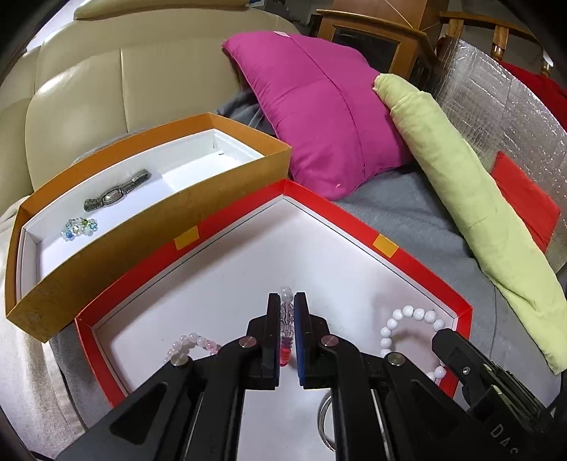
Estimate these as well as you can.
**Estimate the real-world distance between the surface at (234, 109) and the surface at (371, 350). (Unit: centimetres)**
44.5 centimeters.

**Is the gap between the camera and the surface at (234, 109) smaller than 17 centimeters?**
No.

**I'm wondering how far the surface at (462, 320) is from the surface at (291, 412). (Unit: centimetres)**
19.3 centimeters.

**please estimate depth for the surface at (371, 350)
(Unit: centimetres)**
15.5 centimeters.

